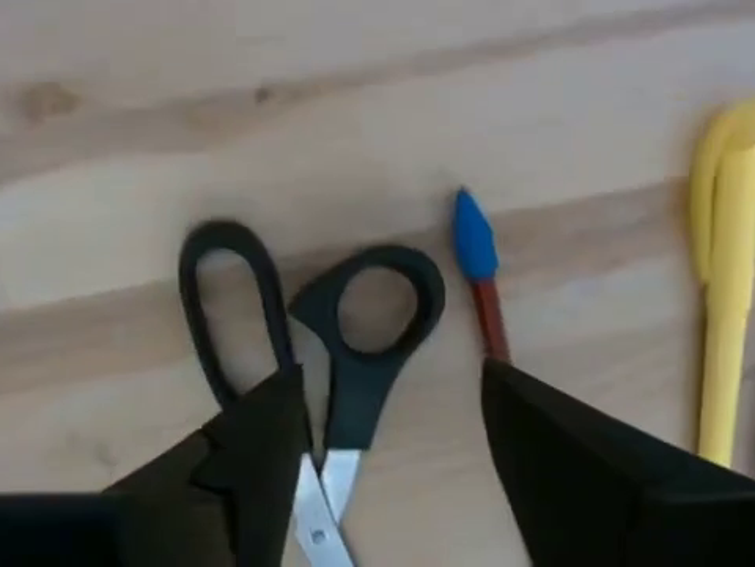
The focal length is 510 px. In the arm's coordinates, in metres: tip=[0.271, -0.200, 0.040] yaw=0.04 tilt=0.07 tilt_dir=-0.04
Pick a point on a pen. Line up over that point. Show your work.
Pen: pixel (730, 166)
Spot straight below the gripper: (359, 284)
Gap right in the image ≈ 0.118 m
Gap up in the image ≈ 0.035 m
Image right, in the arm's axes = (cos(yaw), sin(yaw)) = (cos(0.04), sin(0.04)) = (0.999, 0.040)
Image up, in the arm's axes = (-sin(yaw), cos(yaw)) = (-0.040, 0.999)
Move = gap right × image right + gap up × image up = 0.118 × (0.999, 0.040) + 0.035 × (-0.040, 0.999) = (0.116, 0.040) m
Goal = tip + move = (0.271, -0.200) + (0.116, 0.040) = (0.387, -0.160) m
Length of the move = √(0.116² + 0.040²) = 0.123 m
Already lined up (within 0.02 m)? 0.123 ≥ 0.02, so no
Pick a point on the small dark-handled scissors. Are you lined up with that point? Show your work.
Small dark-handled scissors: pixel (362, 370)
Spot straight below the gripper: (359, 284)
Gap right in the image ≈ 0.000 m
Gap up in the image ≈ -0.026 m
Image right, in the arm's axes = (cos(yaw), sin(yaw)) = (cos(0.04), sin(0.04)) = (0.999, 0.040)
Image up, in the arm's axes = (-sin(yaw), cos(yaw)) = (-0.040, 0.999)
Move = gap right × image right + gap up × image up = 0.000 × (0.999, 0.040) + (-0.026) × (-0.040, 0.999) = (0.001, -0.026) m
Goal = tip + move = (0.271, -0.200) + (0.001, -0.026) = (0.272, -0.226) m
Length of the move = √(0.001² + (-0.026)²) = 0.026 m
Lined up (within 0.02 m)? 0.026 ≥ 0.02, so no
